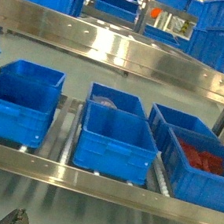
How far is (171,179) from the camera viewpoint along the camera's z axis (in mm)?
1432

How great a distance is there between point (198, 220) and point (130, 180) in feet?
1.155

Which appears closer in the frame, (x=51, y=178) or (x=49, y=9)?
(x=49, y=9)

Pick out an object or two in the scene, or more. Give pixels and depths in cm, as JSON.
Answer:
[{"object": "steel shelf", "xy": [53, 166], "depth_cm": 126.6}]

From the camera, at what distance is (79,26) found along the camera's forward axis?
1.029m

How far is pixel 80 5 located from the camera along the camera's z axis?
1190 millimetres

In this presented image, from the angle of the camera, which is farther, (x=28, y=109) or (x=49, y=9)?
(x=28, y=109)

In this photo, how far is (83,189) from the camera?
4.237 feet

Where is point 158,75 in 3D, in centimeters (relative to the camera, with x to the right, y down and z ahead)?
(15.9, -12.2, 107.9)

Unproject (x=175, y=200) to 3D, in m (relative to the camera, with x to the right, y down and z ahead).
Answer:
(0.272, 0.376, 1.312)

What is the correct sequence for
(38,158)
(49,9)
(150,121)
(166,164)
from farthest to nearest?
1. (150,121)
2. (166,164)
3. (38,158)
4. (49,9)

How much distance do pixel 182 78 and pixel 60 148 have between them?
0.753 meters

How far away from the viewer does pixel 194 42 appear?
1567 mm

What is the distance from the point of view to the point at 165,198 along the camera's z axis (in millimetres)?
1310

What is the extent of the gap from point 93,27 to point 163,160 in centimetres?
86.8

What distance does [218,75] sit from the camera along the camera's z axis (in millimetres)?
1073

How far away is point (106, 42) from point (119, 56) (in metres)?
0.062

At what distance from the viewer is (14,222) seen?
89 millimetres
